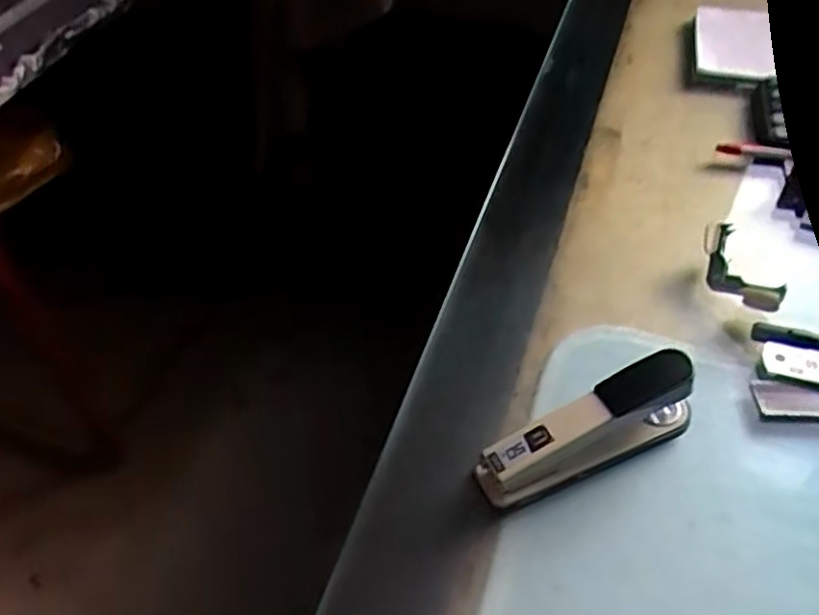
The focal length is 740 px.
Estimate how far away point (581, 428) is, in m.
0.450
